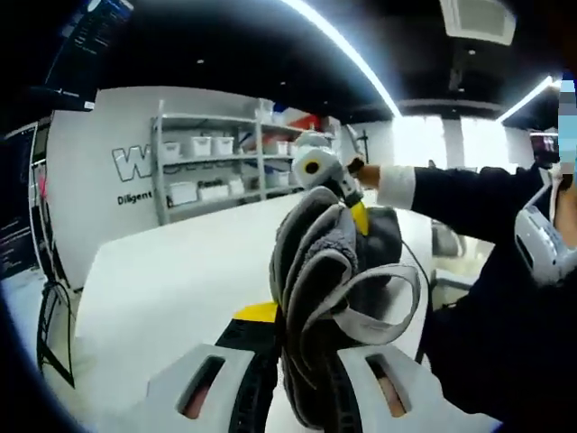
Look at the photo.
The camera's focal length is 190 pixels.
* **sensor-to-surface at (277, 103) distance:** 380 cm
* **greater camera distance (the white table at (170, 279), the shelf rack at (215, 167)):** the shelf rack
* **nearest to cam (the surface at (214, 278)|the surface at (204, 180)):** the surface at (214, 278)
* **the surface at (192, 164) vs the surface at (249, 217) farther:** the surface at (192, 164)
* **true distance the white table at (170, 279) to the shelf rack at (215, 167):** 282 cm
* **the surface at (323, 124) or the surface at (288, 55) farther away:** the surface at (323, 124)
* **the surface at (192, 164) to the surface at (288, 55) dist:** 219 cm
